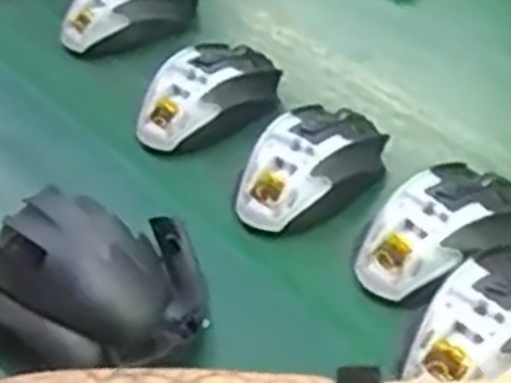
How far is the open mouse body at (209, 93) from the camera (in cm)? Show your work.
Opposite edges: (138, 141), (271, 61)
Actual size ≈ 11.3 cm
Size in the image = √((271 - 138)² + (141 - 61)²) = 155 px
Focal length ≈ 940 px
Distance = focal length × actual size / size in the image = 940 × 11.3 / 155 = 68.5 cm
